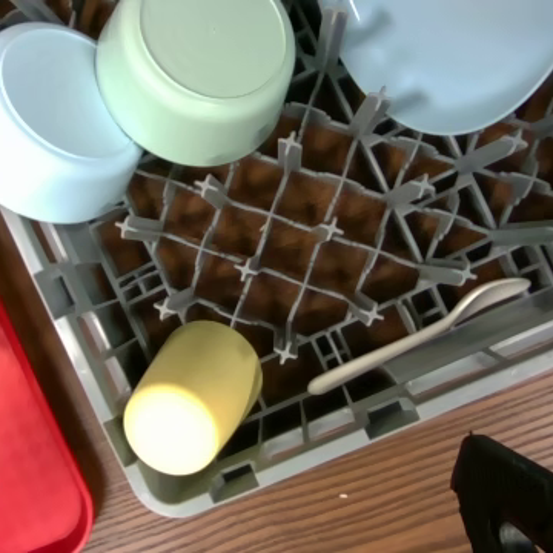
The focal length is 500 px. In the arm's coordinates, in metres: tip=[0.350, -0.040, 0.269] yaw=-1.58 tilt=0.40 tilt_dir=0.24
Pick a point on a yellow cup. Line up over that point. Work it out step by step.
Yellow cup: pixel (195, 394)
Spot straight below the gripper: (260, 309)
Offset right in the image ~ -0.031 m
Offset up in the image ~ -0.035 m
Image right, in the arm's axes = (cos(yaw), sin(yaw)) = (cos(-1.58), sin(-1.58)) = (-0.009, -1.000)
Image up, in the arm's axes = (-sin(yaw), cos(yaw)) = (1.000, -0.009)
Move = offset right * image right + offset up * image up = -0.031 * (-0.009, -1.000) + (-0.035) * (1.000, -0.009) = (-0.035, 0.031) m
New position = tip + move = (0.350, -0.040) + (-0.035, 0.031) = (0.315, -0.009) m
Length of the move = sqrt((-0.035)**2 + 0.031**2) = 0.047 m
Lined up before moving (within 0.02 m)? 0.047 >= 0.02, so no
